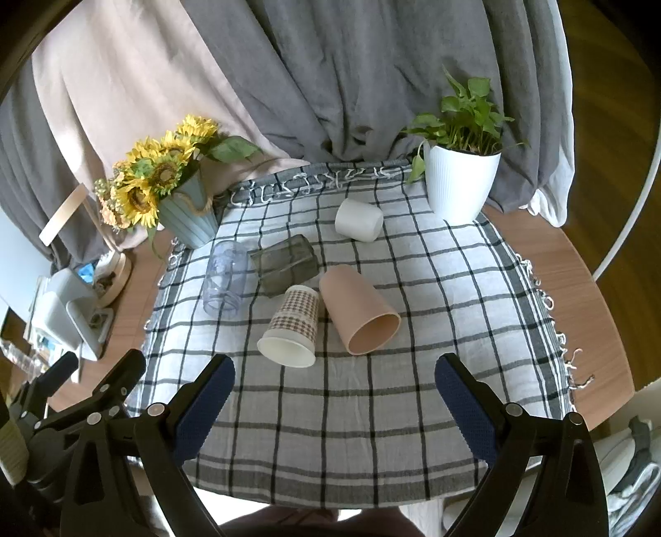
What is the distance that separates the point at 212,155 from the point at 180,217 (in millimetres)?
140

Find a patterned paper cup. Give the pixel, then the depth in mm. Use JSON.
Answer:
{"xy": [292, 327], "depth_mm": 287}

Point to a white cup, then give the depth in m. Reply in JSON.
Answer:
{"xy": [358, 218], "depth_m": 0.399}

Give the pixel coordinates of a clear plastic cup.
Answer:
(224, 279)

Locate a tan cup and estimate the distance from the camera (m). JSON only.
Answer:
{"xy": [358, 313], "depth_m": 0.279}

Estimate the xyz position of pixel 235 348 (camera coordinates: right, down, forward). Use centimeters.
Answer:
(-14.8, 9.7, 35.0)

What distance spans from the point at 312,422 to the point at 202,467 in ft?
0.577

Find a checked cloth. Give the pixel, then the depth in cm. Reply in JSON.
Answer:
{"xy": [330, 413], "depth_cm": 27.8}

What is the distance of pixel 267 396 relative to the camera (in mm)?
301

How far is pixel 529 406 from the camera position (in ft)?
0.736

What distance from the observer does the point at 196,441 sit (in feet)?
0.222

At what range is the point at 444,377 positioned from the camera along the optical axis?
9.8 centimetres

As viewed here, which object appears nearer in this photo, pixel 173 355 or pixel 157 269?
pixel 173 355

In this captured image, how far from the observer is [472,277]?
14.01 inches

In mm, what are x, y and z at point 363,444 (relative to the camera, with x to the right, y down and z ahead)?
(34, 184, 249)

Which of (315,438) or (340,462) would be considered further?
(315,438)

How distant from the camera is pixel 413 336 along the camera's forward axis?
32.1 centimetres

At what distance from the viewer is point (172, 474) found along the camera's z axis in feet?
0.132

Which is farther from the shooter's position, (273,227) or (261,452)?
(273,227)

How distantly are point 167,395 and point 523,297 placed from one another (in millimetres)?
580

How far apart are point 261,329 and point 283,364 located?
0.071 meters

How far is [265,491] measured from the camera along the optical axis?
223 mm

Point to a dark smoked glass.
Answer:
[286,264]
